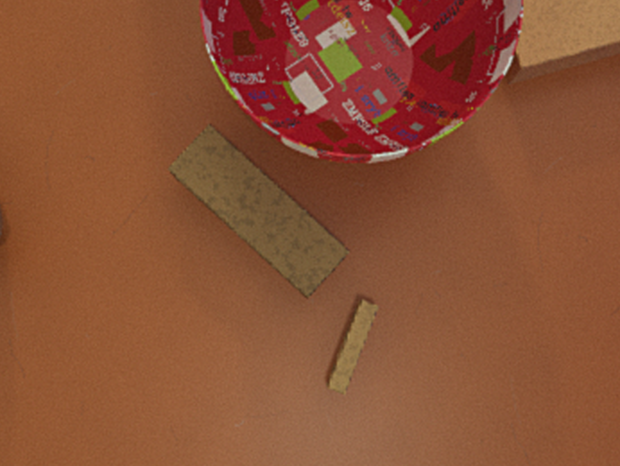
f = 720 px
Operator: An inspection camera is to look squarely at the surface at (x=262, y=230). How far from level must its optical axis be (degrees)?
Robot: About 90 degrees
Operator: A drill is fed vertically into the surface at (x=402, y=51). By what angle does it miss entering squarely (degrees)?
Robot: About 2 degrees
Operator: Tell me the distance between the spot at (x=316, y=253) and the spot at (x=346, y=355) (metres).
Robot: About 0.057 meters
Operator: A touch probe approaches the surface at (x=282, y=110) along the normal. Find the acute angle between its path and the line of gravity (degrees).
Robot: About 52 degrees
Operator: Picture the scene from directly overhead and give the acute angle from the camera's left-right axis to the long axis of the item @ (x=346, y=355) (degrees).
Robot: About 69 degrees
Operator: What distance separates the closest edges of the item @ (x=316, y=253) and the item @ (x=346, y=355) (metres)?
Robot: About 0.022 meters
